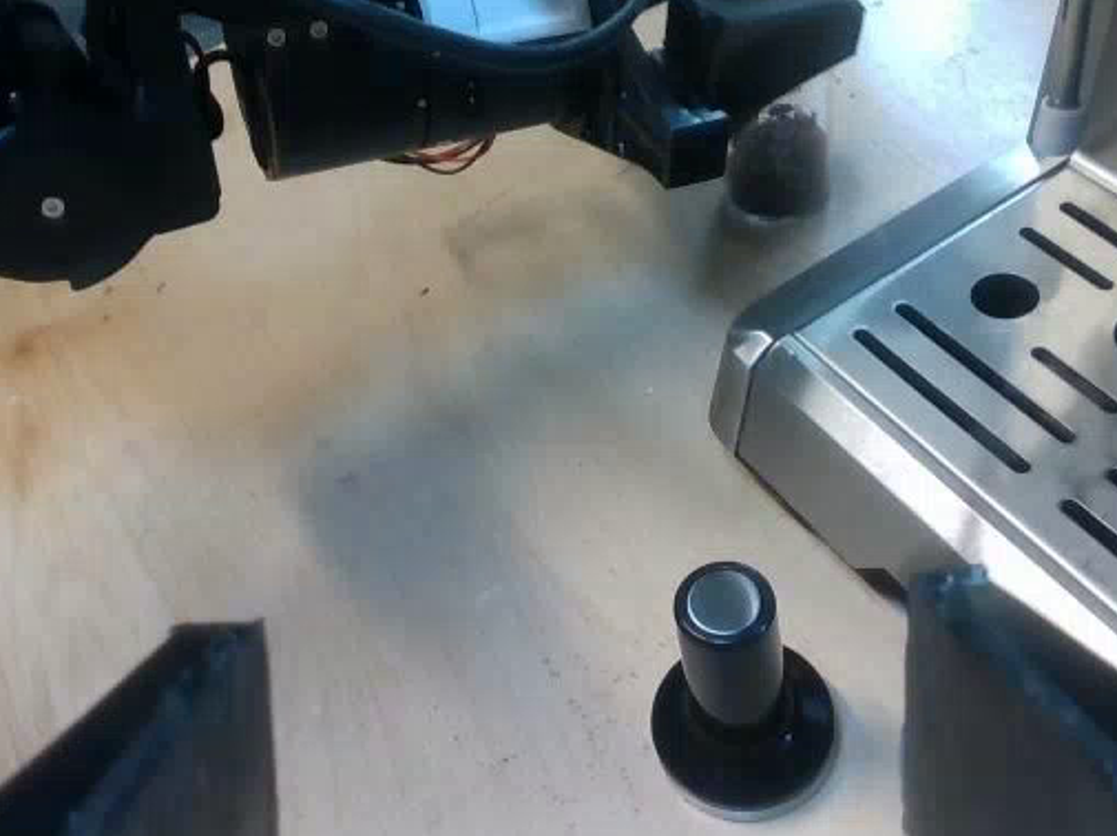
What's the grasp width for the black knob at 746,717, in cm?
It's about 4.6 cm across.
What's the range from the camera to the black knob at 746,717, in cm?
Estimated at 35.0 cm.
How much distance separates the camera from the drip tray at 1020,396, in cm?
The camera is 37.1 cm from the drip tray at 1020,396.
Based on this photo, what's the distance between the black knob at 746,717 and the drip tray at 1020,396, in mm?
Around 115 mm, point to point.
